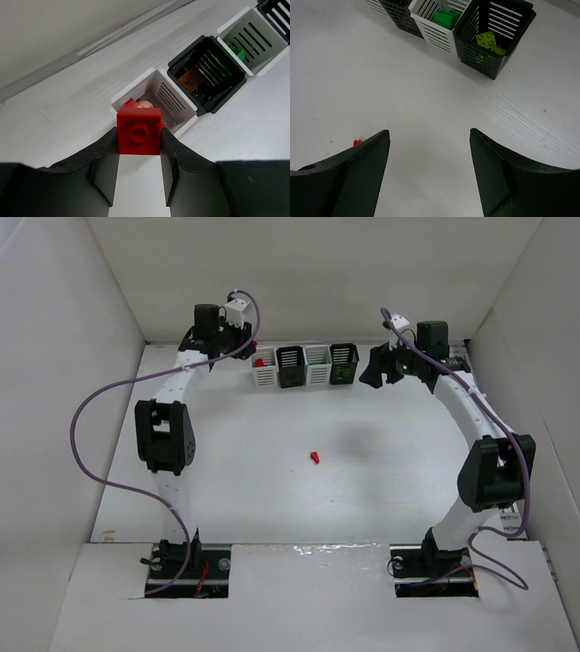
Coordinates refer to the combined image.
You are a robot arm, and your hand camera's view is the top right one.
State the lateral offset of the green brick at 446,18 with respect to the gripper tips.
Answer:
24 millimetres to the right
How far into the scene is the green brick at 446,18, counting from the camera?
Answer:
293 millimetres
